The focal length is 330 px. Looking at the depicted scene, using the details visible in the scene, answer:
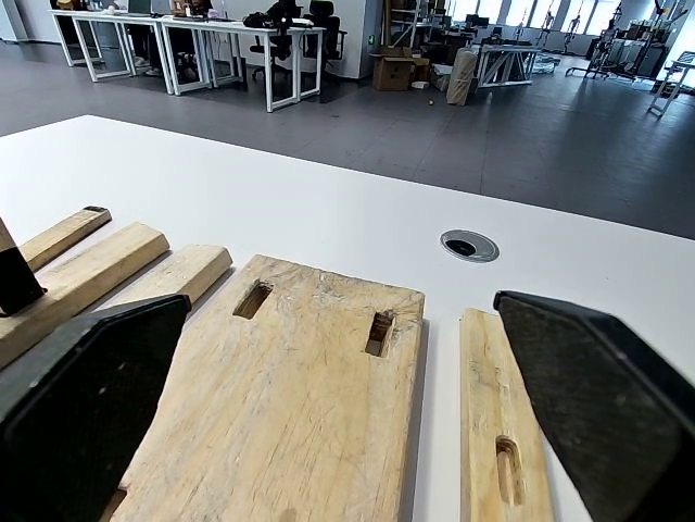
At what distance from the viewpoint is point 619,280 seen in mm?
311

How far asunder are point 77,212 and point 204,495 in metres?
0.314

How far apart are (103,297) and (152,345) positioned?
213 mm

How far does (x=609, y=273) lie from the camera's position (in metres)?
0.318

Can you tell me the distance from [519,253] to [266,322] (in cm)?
26.4

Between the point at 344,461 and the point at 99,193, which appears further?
the point at 99,193

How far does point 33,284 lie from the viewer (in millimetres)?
212

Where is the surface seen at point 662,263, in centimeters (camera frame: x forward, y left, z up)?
(33.7, -32.7, 1.8)

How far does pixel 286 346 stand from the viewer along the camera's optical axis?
0.193 m

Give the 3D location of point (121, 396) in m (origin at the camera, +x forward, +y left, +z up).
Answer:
(0.066, 0.045, -0.023)

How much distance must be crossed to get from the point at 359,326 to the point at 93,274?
0.645 feet

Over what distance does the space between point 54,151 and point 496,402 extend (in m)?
0.624

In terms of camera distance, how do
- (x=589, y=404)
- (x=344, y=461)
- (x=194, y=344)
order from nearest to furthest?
(x=589, y=404) → (x=344, y=461) → (x=194, y=344)

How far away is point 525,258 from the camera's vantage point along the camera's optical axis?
329 mm

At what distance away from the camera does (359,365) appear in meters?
0.186

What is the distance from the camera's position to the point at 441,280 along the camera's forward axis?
294 mm

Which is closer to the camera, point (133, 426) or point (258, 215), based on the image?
point (133, 426)

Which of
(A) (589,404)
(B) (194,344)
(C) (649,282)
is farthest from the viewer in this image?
(C) (649,282)

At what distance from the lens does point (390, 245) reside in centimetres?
33.2

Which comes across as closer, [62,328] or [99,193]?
[62,328]

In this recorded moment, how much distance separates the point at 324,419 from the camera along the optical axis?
0.160m

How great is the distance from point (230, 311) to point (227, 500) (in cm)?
10.9

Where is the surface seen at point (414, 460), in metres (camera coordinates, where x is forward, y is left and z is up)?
(0.173, -0.036, -0.093)
